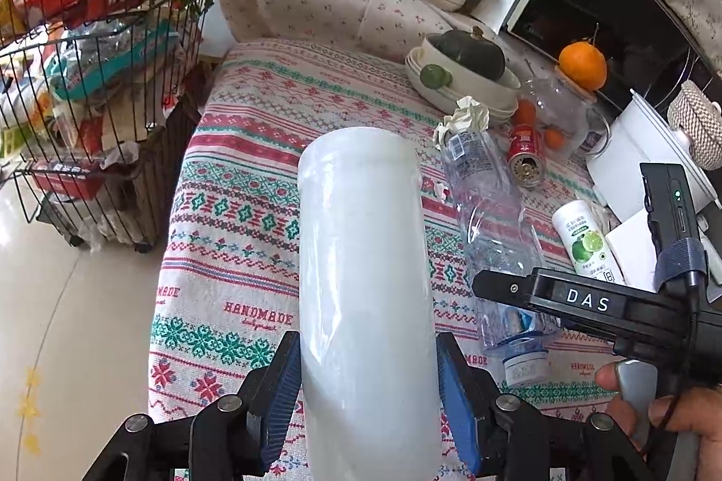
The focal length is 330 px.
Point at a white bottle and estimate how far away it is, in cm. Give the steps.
Location: (367, 311)
Edges: (302, 353), (435, 345)
Span in the image = √((435 - 302)² + (353 - 345)²) = 133 px
Real span ≈ 4.0 cm
Depth = focal length × real span / span in the image = 330 × 4.0 / 133 = 9.9 cm
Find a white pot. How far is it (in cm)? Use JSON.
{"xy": [643, 138], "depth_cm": 34.6}
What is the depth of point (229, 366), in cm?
16.2
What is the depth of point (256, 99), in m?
0.285
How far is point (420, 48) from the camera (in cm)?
39.7
